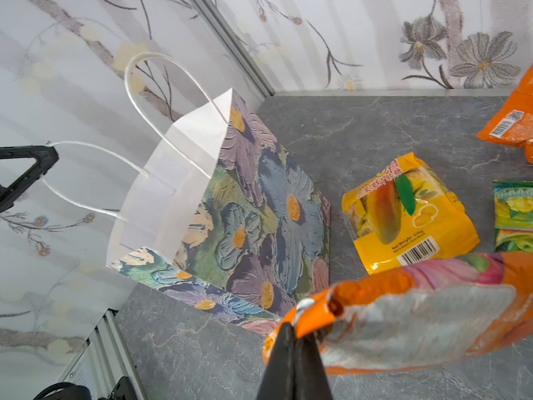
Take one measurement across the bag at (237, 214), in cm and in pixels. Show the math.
Physical size ≈ 23.9 cm
Opposite edges: (151, 286), (297, 165)
Apparent size = √((297 − 151)² + (286 − 165)²) = 190 px
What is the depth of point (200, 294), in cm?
31.6
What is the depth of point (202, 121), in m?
0.360
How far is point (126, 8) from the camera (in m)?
0.607
